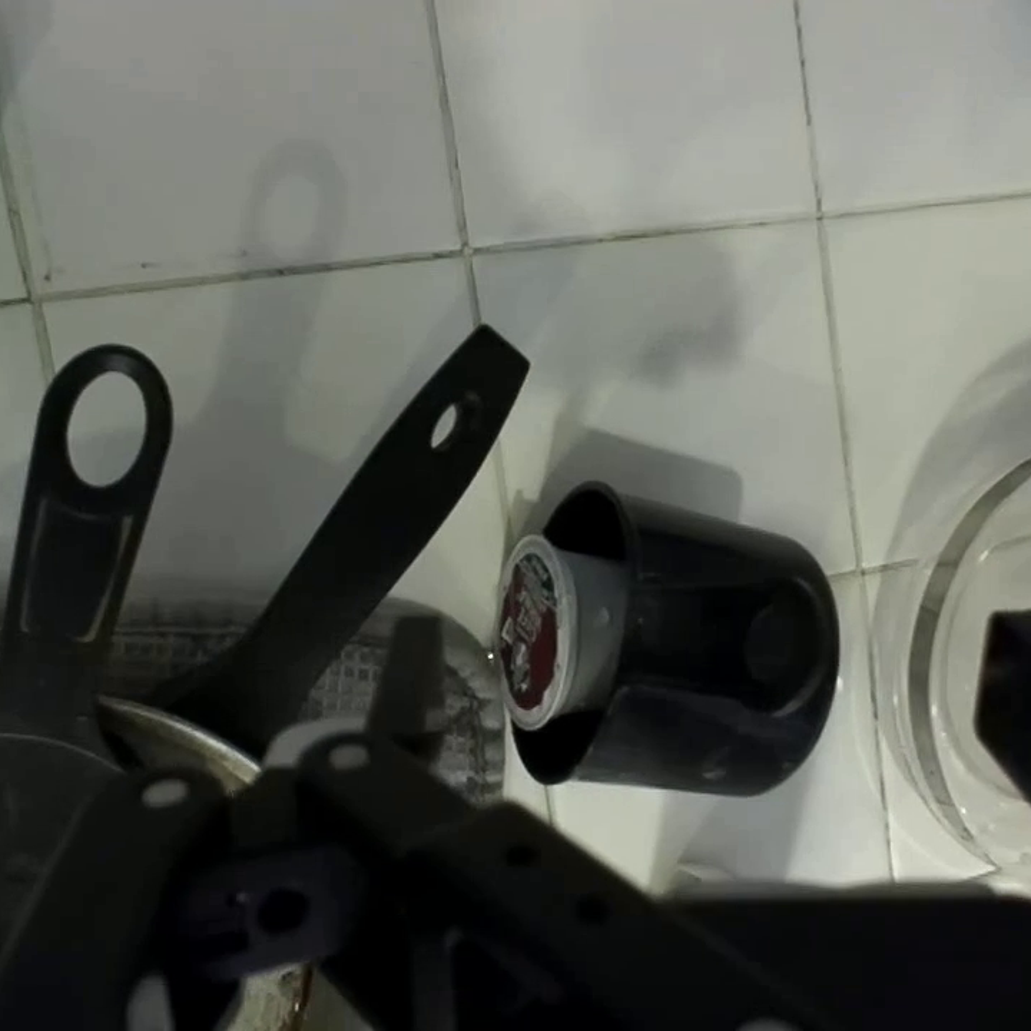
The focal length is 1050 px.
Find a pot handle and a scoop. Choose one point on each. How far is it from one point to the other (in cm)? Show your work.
Pot handle: pixel (361, 531), depth ≈ 23.0 cm
Scoop: pixel (75, 583), depth ≈ 20.0 cm
Offset across the image ≈ 5.1 cm
Depth offset = 23.0 - 20.0 = 3.0 cm
Total distance = √(offset across the image² + depth offset²) = √(5.1² + 3.0²) = 5.9 cm
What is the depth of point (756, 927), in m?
0.090
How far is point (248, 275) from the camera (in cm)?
27.3
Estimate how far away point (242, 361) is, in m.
0.275
